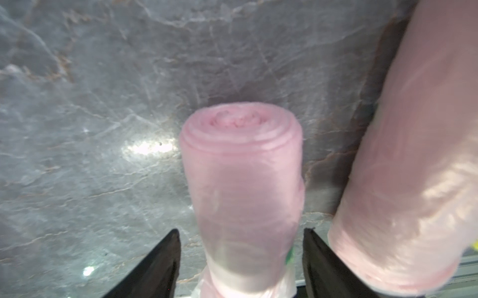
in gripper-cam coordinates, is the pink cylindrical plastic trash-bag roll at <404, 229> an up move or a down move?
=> up
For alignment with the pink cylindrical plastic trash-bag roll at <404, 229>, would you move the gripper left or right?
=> right
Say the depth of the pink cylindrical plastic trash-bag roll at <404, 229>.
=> 7.3 cm
